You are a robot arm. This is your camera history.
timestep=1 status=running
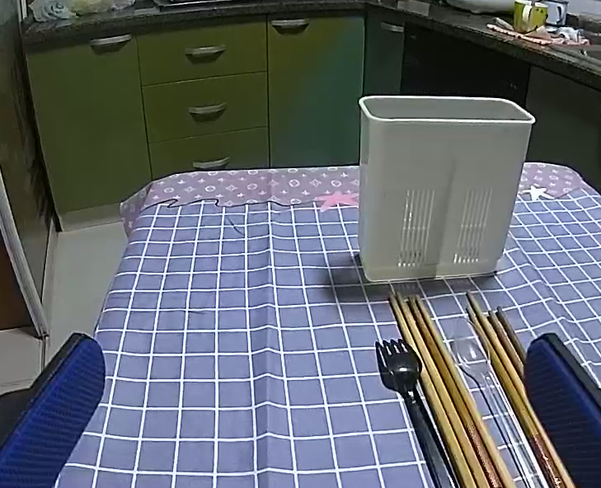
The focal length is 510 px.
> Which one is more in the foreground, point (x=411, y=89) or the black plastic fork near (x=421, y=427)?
The black plastic fork near (x=421, y=427).
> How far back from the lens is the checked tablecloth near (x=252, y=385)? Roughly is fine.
14 in.
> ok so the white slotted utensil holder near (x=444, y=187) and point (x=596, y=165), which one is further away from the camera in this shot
Point (x=596, y=165).
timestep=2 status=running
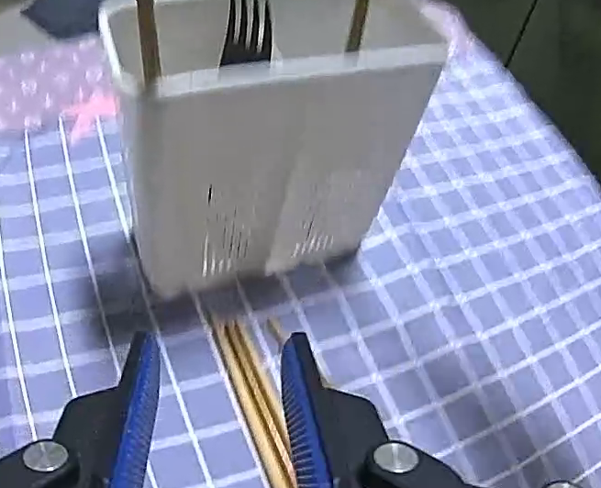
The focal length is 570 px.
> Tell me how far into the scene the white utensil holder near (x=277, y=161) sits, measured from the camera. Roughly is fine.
10 in.
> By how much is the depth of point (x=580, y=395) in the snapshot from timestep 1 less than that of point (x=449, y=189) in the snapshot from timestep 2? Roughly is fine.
12 in.
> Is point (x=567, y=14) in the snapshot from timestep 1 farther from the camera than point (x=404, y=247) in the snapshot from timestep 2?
Yes.
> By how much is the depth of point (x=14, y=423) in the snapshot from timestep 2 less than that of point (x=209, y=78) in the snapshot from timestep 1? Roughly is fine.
59 in.
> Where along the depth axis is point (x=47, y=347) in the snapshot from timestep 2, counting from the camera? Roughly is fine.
11 in.
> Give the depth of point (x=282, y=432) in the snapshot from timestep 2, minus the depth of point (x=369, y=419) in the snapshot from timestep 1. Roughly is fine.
-2 in.
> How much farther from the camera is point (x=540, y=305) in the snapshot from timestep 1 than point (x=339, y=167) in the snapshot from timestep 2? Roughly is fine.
6 in.
